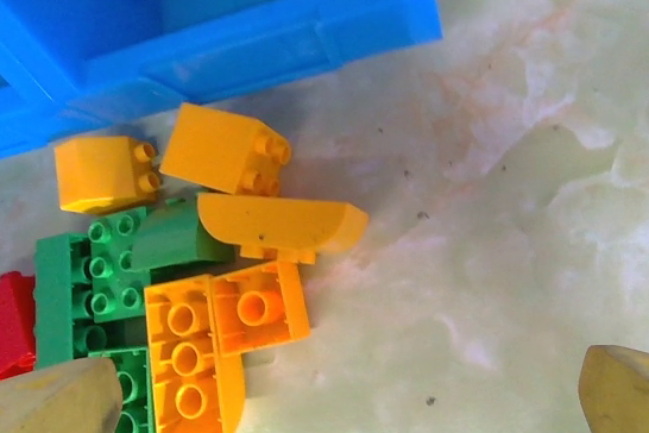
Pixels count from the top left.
Query: Sweeping upward from the bottom border of the picture, would the long green lego at (171, 239) be reached before the orange lego at (224, 151)?
Result: Yes.
Query: Which direction of camera yaw, right or left, would bring the orange lego at (224, 151) closer to the middle of the image?
Result: Left.
